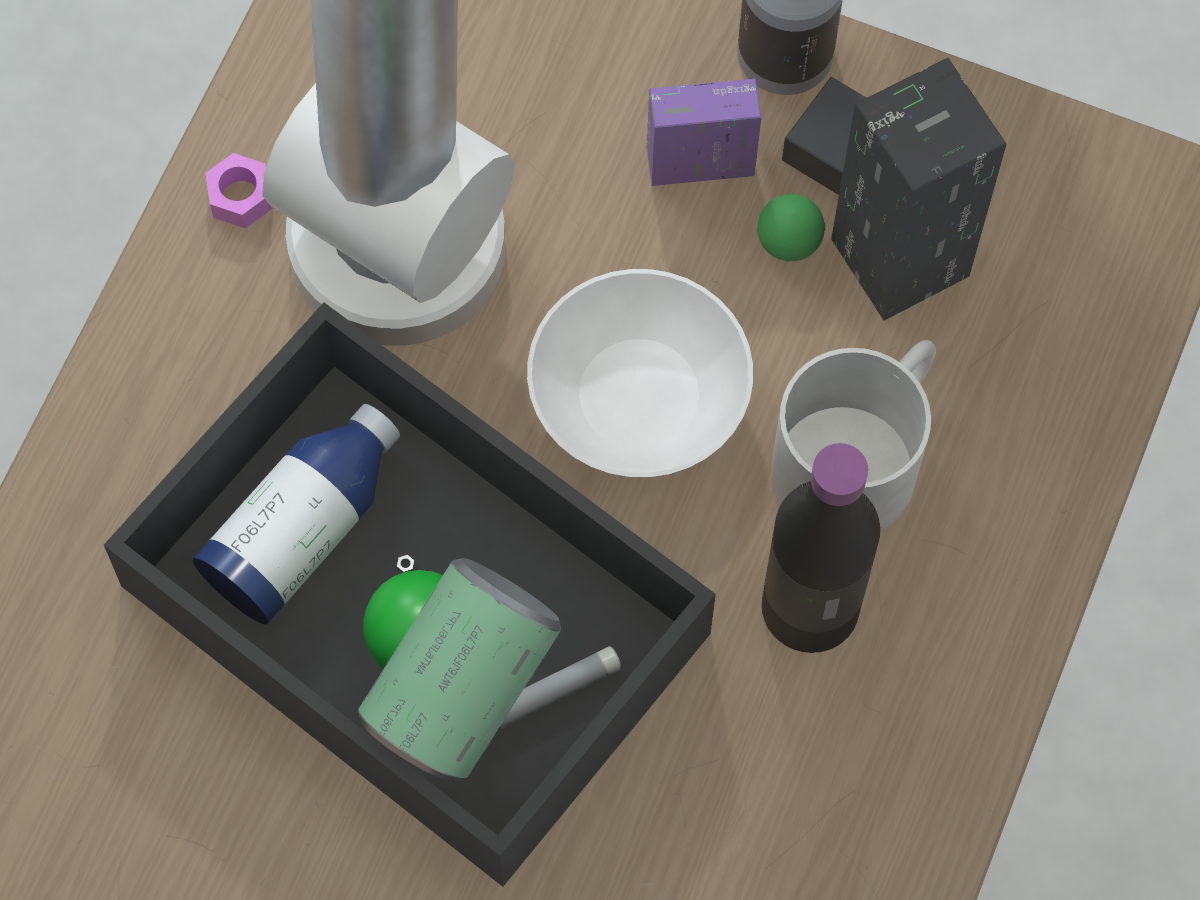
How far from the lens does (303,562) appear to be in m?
1.83

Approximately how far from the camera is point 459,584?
1.74 m

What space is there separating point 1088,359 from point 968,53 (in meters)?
1.14

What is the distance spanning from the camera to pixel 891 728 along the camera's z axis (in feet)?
6.05

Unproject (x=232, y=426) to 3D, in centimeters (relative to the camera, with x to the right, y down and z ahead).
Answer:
(-22.0, -1.4, 183.8)

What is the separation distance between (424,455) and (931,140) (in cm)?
37.3

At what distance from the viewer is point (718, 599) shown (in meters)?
1.87

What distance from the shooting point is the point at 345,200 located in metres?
1.82

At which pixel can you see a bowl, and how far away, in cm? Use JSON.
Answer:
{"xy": [640, 373], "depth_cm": 192.4}

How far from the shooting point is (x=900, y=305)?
1933 millimetres

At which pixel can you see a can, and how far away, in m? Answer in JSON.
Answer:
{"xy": [459, 670], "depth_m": 1.730}

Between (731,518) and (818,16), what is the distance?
1.041 ft

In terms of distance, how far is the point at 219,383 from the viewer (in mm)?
1924

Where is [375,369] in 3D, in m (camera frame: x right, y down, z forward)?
(-0.137, -0.049, 1.870)

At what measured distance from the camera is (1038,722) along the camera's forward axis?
1847 millimetres

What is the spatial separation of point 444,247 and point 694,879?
1.326 feet

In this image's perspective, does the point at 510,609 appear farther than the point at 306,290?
No

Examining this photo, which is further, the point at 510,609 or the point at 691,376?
the point at 691,376
